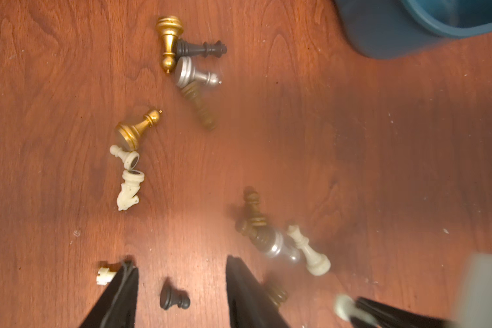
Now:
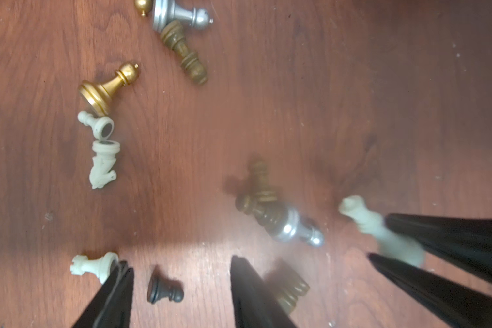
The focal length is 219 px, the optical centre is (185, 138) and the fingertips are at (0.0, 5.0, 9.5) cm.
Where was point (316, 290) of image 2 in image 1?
[294, 297]
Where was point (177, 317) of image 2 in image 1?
[183, 322]
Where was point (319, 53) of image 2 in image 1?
[297, 112]
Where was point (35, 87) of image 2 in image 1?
[73, 122]
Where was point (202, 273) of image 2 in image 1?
[204, 284]
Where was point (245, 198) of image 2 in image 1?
[243, 222]
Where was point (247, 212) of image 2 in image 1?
[244, 234]
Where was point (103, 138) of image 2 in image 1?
[130, 169]
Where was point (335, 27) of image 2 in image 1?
[309, 94]
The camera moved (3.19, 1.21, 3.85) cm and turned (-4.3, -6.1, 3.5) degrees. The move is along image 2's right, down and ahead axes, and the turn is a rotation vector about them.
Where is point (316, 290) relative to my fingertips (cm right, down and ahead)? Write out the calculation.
Match in image 1: (294, 297)
Lens distortion: small, but non-square pixels can throw off triangulation
Depth by eye: about 15.8 cm
Right of the camera: about 9.5 cm
Down from the camera: about 10.3 cm
Offset = (right, down, depth) - fingertips = (9.5, 10.3, 15.8) - (0.0, 5.0, 9.5) = (9.5, 5.3, 6.3) cm
Between the fingers? no
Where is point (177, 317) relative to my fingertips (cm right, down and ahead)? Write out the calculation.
Match in image 1: (183, 322)
Lens distortion: small
With the camera's turn undone = (183, 322) rotated by (4.3, 6.1, -3.5) degrees = (216, 296)
Disparity in x = 216 - 177 = 39 px
Pixels from centre = 216 - 185 = 31 px
Depth = (focal length * move right - pixels from centre * move ahead) / disparity = (219 * 3.19 - 31 * 3.85) / 39 = (698.61 - 119.35) / 39 = 579.26 / 39 = 14.9 cm
Right of the camera: about -0.5 cm
Down from the camera: about 11.4 cm
Offset = (right, down, depth) - fingertips = (-0.5, 11.4, 14.9) - (0.0, 5.0, 9.5) = (-0.5, 6.4, 5.4) cm
Between the fingers? no
